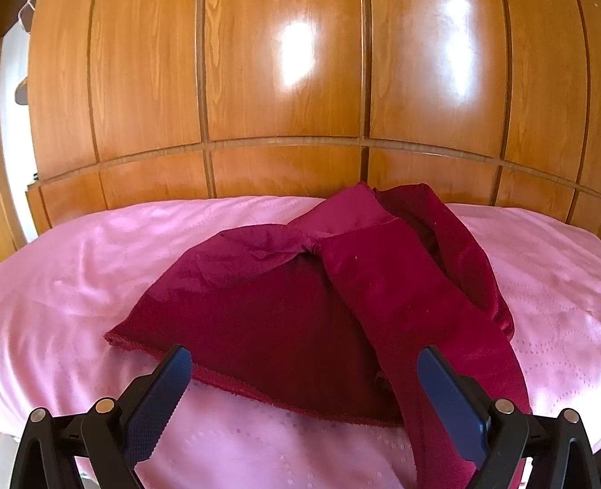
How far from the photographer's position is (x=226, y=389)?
0.205 meters

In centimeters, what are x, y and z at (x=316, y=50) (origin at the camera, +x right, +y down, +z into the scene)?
(3.4, -44.3, 52.4)

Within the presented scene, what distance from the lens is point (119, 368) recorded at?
0.717ft

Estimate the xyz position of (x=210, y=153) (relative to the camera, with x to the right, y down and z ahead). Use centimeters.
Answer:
(-22.6, -23.1, 65.5)

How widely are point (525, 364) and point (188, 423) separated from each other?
0.322 m

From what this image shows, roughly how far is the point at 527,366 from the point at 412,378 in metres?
0.143

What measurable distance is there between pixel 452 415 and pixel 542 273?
0.444 metres

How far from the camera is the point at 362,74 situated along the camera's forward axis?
0.545 m

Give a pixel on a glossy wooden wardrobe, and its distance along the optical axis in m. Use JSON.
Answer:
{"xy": [283, 83], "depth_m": 0.568}

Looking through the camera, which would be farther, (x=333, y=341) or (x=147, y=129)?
(x=147, y=129)

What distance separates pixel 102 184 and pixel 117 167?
0.088m

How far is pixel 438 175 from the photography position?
64.2 centimetres

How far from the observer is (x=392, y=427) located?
170 mm

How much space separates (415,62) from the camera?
51.1 centimetres

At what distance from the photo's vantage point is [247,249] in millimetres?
347

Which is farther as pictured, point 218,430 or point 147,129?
point 147,129

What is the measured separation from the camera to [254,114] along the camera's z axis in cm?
60.5

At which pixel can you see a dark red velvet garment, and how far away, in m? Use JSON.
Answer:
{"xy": [306, 295], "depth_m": 0.305}

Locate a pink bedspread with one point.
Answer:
(58,286)

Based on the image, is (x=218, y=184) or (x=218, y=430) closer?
(x=218, y=430)
